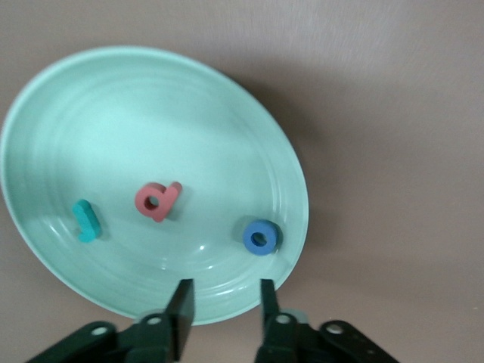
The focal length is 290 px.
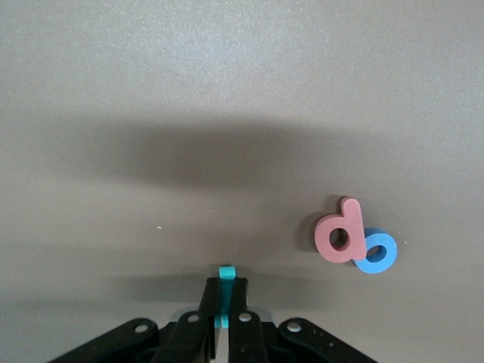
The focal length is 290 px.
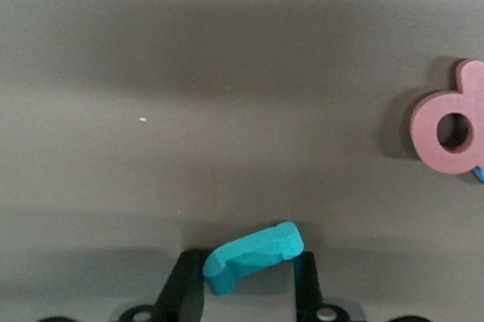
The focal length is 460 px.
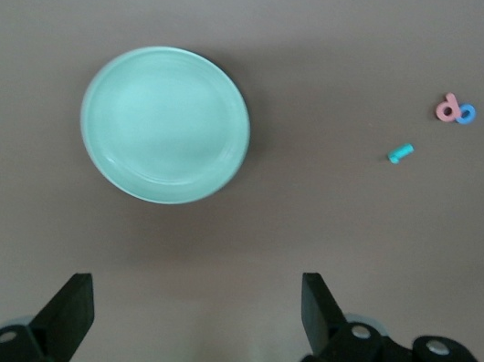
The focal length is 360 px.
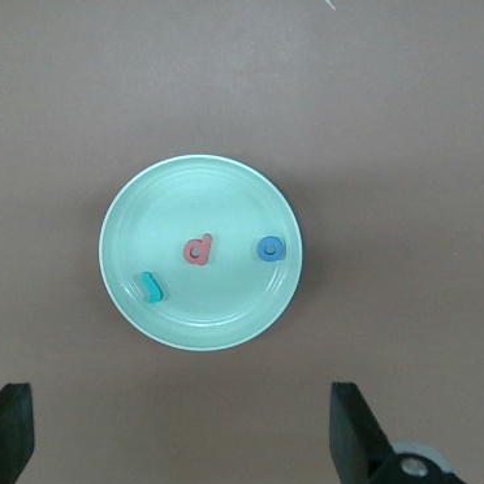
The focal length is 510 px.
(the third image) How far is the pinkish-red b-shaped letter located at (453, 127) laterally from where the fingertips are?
Looks like 6.6 centimeters right.
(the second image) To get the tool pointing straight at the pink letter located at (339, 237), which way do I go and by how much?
6.2 centimeters right and 3.4 centimeters up, then it's aligned.
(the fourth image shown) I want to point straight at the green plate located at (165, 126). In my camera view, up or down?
Up, as the camera sees it.
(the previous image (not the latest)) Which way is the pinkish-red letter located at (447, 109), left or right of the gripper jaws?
Right.
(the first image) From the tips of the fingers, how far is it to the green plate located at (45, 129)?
approx 15.1 centimeters
